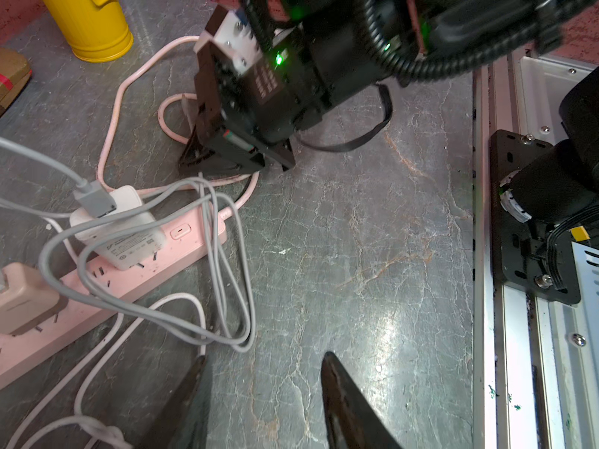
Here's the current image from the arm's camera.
(1) For alignment with the pink charger at (x=6, y=307), what lateral step should the arm take?
A) left 171 mm
B) right 171 mm
Solution: A
(2) how much left or right till im lined up with the white charger at (x=121, y=229)
A) right 103 mm
B) left 103 mm
Solution: B
(3) The white charger at (x=121, y=229): how far in front of the fingers, along the direction the hand points?
A) 51 mm
B) 96 mm
Solution: B
